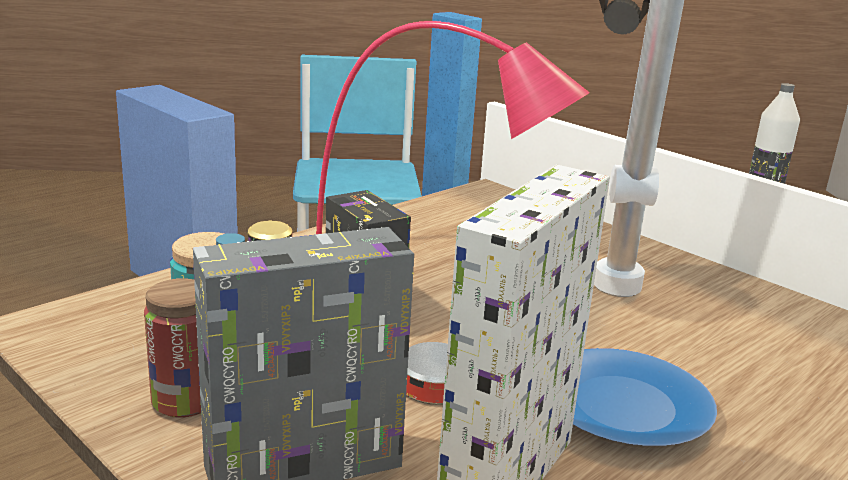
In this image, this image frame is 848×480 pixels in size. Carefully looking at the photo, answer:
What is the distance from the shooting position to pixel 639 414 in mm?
943

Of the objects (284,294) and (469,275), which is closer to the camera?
(469,275)

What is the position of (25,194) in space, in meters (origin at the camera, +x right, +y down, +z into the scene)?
(-1.854, -0.212, 3.993)

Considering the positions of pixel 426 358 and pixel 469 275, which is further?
pixel 426 358

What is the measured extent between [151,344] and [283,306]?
218 millimetres

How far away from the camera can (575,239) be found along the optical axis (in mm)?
736

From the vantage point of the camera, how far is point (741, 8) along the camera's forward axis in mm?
4305

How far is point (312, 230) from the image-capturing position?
4.524 ft

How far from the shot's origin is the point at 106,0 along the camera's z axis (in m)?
4.023

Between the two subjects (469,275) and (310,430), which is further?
(310,430)

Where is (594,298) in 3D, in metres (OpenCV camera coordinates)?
(0.241, 0.083, 1.211)

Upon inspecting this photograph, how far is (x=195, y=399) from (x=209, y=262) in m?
0.237

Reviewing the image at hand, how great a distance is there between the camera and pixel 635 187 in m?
1.162

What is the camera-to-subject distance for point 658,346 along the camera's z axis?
1094 millimetres

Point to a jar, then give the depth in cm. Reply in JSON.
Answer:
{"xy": [173, 348], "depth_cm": 85.6}

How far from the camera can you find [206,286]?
68.6cm

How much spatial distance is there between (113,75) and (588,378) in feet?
12.176

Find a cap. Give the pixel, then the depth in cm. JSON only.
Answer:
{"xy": [622, 16], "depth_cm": 137.4}

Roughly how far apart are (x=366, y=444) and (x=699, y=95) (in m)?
4.057
